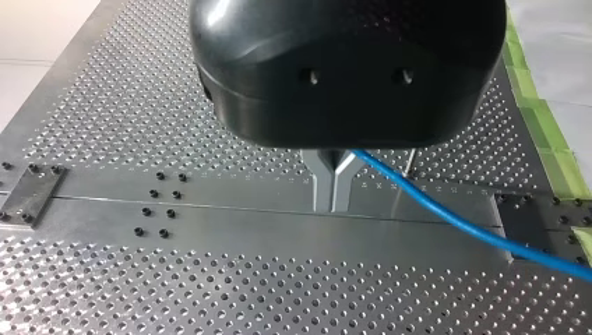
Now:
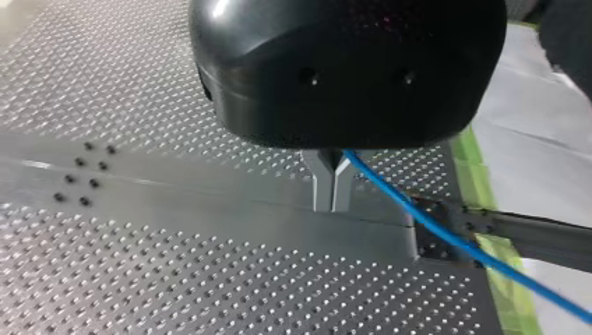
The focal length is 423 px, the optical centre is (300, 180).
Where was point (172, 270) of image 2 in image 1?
[257, 296]
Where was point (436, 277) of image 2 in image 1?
[535, 280]
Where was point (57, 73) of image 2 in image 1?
[123, 105]
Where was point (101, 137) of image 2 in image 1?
[171, 165]
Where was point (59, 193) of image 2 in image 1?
[139, 227]
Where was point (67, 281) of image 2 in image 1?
[158, 317]
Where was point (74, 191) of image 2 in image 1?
[153, 224]
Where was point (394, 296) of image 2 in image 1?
[492, 306]
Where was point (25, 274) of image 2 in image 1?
[118, 313]
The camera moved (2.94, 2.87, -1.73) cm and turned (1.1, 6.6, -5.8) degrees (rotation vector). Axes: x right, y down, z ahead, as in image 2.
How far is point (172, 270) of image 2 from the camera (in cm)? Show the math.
Match in image 1: (257, 296)
Lens distortion: small
With the camera's turn undone = (257, 296) rotated by (-1.1, -6.6, 5.8) degrees = (194, 300)
Parallax in y = 300 − 270 = 30 px
Pixels from centre = 300 − 180 = 120 px
Depth = (focal length × move down − pixels from centre × move ahead) / parallax = (423 × 2.87 − 120 × (-1.73)) / 30 = (1214.01 − (-207.6)) / 30 = 1421.61 / 30 = 47.4 cm
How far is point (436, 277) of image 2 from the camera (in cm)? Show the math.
Match in image 1: (535, 280)
Lens distortion: small
With the camera's turn undone = (535, 280) rotated by (-1.1, -6.6, 5.8) degrees = (465, 303)
Parallax in x = 465 − 436 = 29 px
Pixels from centre = 465 − 300 = 165 px
Depth = (focal length × move right − pixels from centre × move ahead) / parallax = (423 × 2.94 − 165 × (-1.73)) / 29 = (1243.62 − (-285.45)) / 29 = 1529.07 / 29 = 52.7 cm
